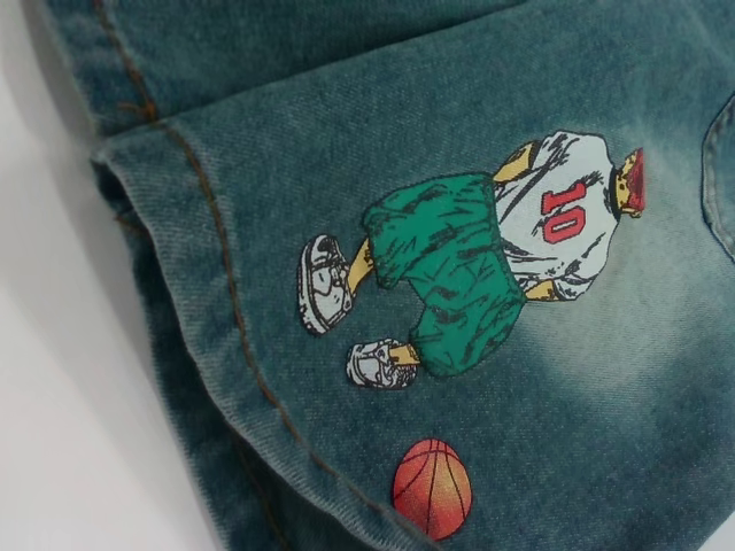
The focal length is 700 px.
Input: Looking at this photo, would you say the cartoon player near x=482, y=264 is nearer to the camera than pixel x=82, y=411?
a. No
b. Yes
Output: a
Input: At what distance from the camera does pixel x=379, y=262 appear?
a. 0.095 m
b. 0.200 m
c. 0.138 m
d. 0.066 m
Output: b
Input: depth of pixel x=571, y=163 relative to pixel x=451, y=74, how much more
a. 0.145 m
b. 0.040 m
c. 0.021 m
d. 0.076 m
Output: b
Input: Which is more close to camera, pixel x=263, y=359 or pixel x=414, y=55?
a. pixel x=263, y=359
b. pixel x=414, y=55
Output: a
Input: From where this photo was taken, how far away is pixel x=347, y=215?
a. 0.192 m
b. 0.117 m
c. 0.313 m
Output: a
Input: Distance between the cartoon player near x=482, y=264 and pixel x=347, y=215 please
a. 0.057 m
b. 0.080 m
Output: a
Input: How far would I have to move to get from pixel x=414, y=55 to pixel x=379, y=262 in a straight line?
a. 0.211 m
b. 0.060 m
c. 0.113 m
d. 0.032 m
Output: b
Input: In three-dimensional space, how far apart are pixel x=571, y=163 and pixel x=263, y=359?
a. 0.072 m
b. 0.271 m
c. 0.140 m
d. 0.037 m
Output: c
